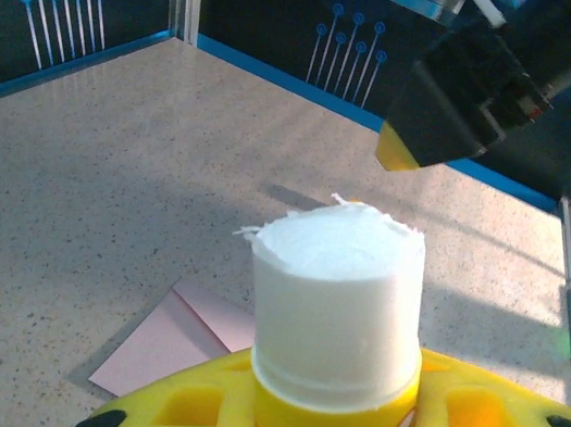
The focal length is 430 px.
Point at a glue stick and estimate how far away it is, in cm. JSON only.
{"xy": [338, 269], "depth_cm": 4.7}
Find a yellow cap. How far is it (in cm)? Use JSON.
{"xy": [394, 155], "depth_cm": 25.3}
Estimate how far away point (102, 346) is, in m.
0.319
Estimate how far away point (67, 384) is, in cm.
29.4
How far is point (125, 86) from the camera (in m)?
0.579
